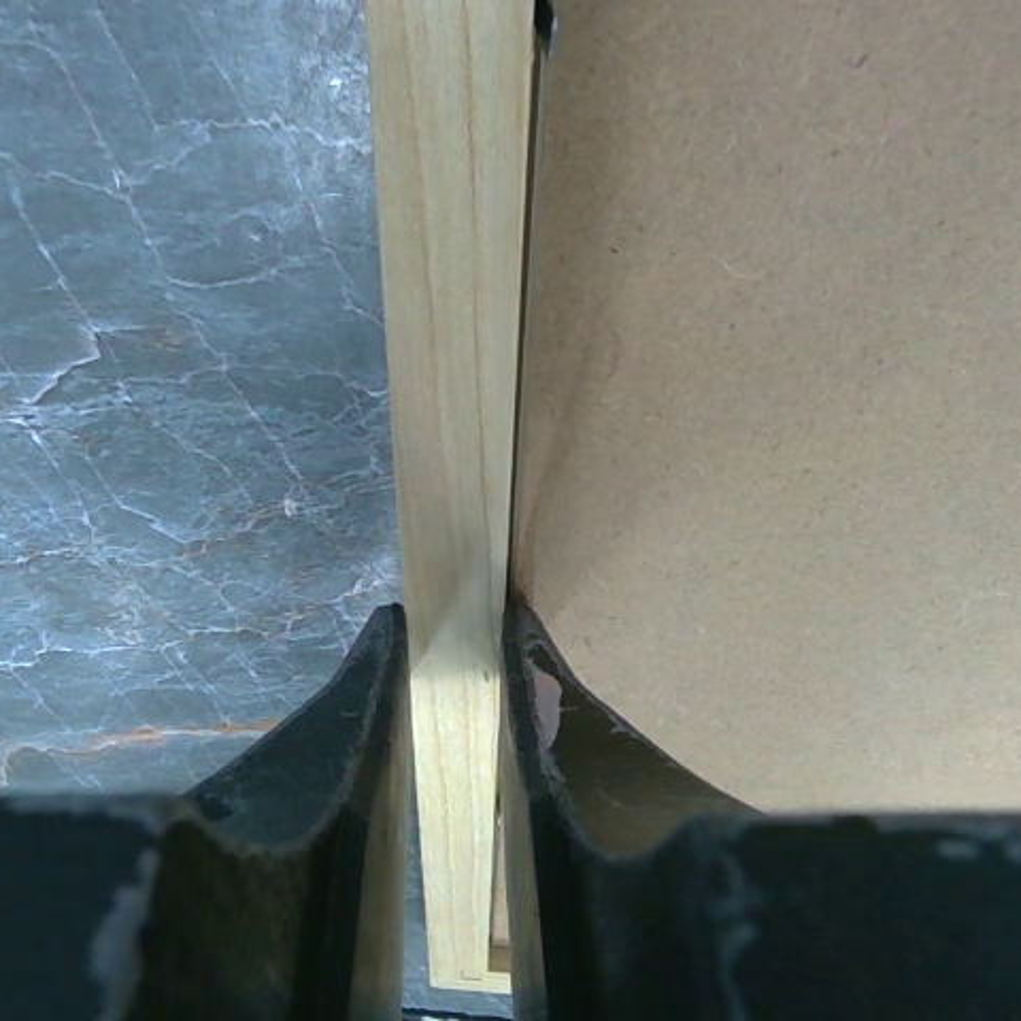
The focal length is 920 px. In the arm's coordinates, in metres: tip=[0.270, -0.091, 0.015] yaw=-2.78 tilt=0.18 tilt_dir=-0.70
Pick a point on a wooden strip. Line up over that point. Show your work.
Wooden strip: at (426, 228)
Spot straight below the gripper: (458, 627)
Error right in the picture: about -0.003 m
Error up in the picture: about 0.068 m
Picture right, in the arm's axes = (cos(yaw), sin(yaw)) = (cos(-2.78), sin(-2.78)) = (-0.935, -0.354)
Picture up, in the arm's axes = (-sin(yaw), cos(yaw)) = (0.354, -0.935)
Move = error right * picture right + error up * picture up = -0.003 * (-0.935, -0.354) + 0.068 * (0.354, -0.935) = (0.027, -0.063) m
New position = tip + move = (0.270, -0.091) + (0.027, -0.063) = (0.297, -0.154) m
Length of the move = sqrt(0.027^2 + (-0.063)^2) = 0.069 m
Already lined up (within 0.02 m)? 0.069 >= 0.02, so no
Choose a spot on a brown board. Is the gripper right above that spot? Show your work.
Brown board: at (934, 547)
Spot straight below the gripper: (458, 627)
Error right in the picture: about 0.068 m
Error up in the picture: about 0.022 m
Picture right, in the arm's axes = (cos(yaw), sin(yaw)) = (cos(-2.78), sin(-2.78)) = (-0.935, -0.354)
Picture up, in the arm's axes = (-sin(yaw), cos(yaw)) = (0.354, -0.935)
Move = error right * picture right + error up * picture up = 0.068 * (-0.935, -0.354) + 0.022 * (0.354, -0.935) = (-0.056, -0.045) m
New position = tip + move = (0.270, -0.091) + (-0.056, -0.045) = (0.214, -0.136) m
Length of the move = sqrt((-0.056)^2 + (-0.045)^2) = 0.072 m
Lined up (within 0.02 m)? 0.072 >= 0.02, so no
